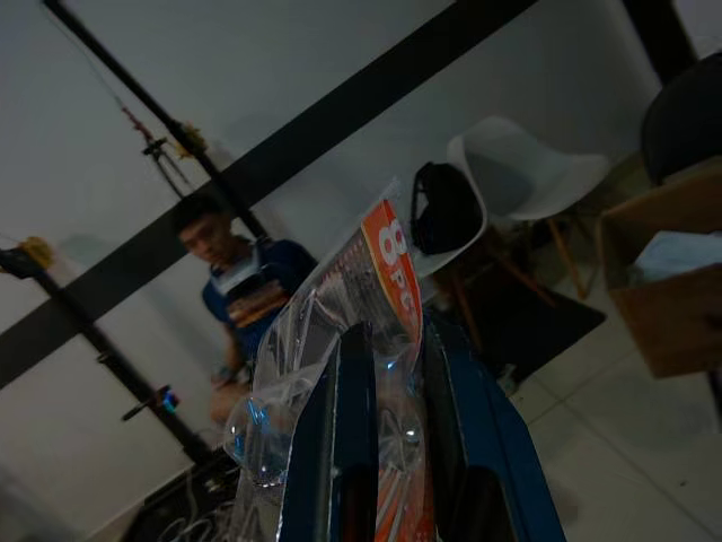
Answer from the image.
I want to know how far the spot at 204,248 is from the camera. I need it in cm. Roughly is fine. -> 138 centimeters.
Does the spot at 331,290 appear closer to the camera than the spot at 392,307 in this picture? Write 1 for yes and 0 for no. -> 0
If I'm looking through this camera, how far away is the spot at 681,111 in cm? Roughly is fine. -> 92 centimeters.
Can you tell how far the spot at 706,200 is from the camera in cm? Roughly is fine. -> 85 centimeters.
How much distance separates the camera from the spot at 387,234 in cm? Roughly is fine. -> 11 centimeters.
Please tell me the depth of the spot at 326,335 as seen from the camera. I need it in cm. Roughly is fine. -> 13 centimeters.
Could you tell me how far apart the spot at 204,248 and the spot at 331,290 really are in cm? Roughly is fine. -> 133 centimeters.
